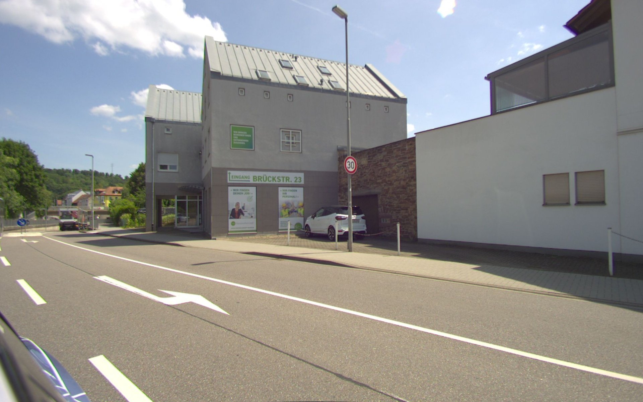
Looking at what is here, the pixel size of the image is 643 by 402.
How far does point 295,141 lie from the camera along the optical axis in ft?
63.3

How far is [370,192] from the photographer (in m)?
17.4

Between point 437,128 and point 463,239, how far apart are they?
4253 mm

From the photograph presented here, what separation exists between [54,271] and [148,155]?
61.3 feet

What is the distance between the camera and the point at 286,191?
1884 centimetres

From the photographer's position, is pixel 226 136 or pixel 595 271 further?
pixel 226 136

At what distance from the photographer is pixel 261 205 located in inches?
720

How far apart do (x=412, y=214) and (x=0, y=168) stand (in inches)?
2401

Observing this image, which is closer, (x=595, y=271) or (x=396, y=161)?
(x=595, y=271)

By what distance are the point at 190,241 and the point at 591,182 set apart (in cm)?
1690

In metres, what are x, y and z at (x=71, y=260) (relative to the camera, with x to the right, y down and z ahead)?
(-7.98, 1.92, 10.88)

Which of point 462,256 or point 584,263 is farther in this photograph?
point 462,256

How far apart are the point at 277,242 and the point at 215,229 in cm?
352

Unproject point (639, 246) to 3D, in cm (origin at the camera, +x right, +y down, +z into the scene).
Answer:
(807, 112, 835)

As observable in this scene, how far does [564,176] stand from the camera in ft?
32.0

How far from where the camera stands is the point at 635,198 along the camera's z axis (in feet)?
27.6

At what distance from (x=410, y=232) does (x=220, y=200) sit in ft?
31.8

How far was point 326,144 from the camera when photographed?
19865 millimetres

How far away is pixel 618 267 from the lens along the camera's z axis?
706 cm

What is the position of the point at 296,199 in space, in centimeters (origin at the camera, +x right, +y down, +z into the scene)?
(-116, -1, 1904)

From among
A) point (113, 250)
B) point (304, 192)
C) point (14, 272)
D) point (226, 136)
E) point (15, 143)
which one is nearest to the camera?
point (14, 272)

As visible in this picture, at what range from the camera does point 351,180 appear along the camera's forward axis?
18716 millimetres

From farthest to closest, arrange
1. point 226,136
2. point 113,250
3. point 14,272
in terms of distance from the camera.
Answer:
point 226,136
point 113,250
point 14,272
